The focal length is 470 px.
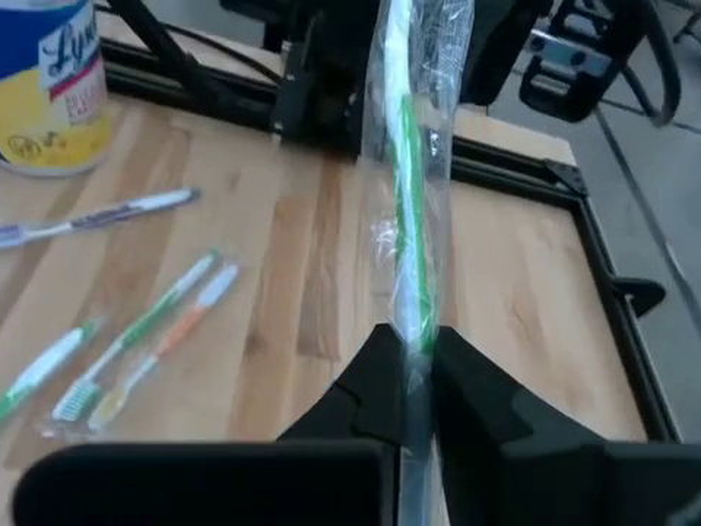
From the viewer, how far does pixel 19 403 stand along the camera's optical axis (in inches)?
13.11

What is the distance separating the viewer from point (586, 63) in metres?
0.216

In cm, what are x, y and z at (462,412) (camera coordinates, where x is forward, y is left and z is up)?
(7.1, -1.7, -2.3)

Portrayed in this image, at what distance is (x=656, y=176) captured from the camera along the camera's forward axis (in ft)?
8.671

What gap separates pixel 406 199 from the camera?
99 millimetres

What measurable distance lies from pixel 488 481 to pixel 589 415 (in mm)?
467

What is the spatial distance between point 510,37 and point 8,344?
389 mm

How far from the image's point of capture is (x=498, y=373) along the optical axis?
0.259 ft

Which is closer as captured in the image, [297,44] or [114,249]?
[114,249]

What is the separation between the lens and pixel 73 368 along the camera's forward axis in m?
0.355

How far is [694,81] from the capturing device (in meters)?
3.726

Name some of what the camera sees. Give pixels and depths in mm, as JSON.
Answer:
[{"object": "wrapped green toothbrush", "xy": [411, 174], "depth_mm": 100}]

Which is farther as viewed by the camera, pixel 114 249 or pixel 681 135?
pixel 681 135

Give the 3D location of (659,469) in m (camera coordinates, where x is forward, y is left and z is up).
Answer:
(0.034, -0.023, -0.015)

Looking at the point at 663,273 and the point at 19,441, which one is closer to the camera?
the point at 19,441

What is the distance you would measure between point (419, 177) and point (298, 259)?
382 millimetres

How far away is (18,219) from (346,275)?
295 millimetres

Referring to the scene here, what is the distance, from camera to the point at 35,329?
0.366m
